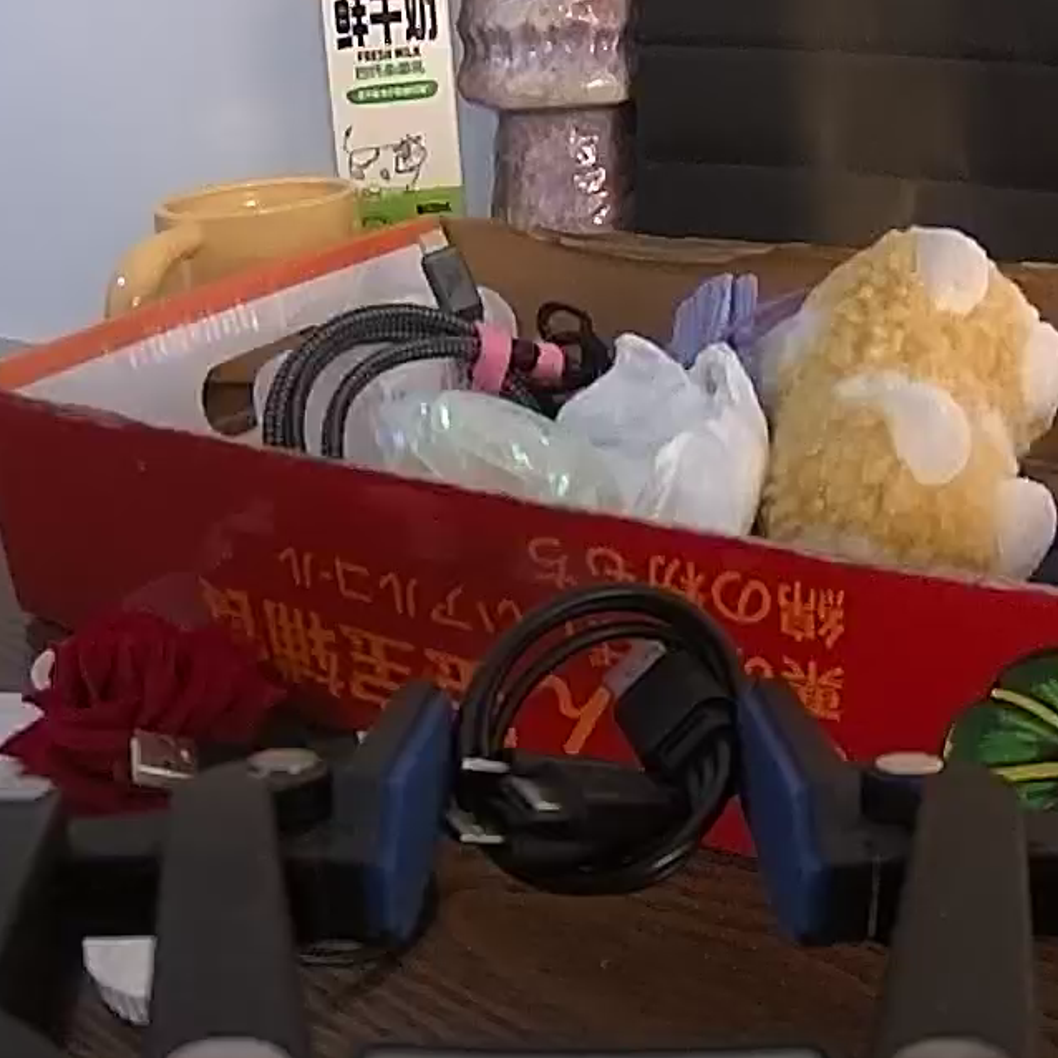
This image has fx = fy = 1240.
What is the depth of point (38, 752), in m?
0.23
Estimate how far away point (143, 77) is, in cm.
101.1
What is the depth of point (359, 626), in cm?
25.3
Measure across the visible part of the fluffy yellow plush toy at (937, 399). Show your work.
Physical span: about 6.9 cm
Edge pixels: (759, 385), (1057, 410)
Span in the image = sqrt((1057 - 759)^2 + (410 - 385)^2) = 299 px
